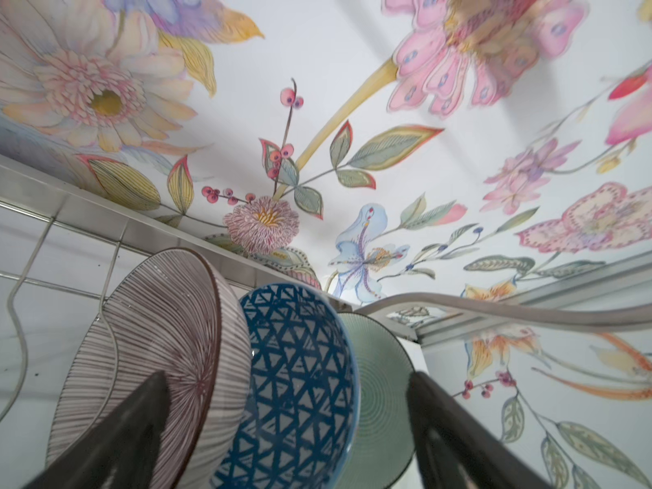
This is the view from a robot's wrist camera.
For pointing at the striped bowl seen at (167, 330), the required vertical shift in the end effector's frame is down.
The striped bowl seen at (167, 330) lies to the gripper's left.
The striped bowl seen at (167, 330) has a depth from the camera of 166 millimeters.
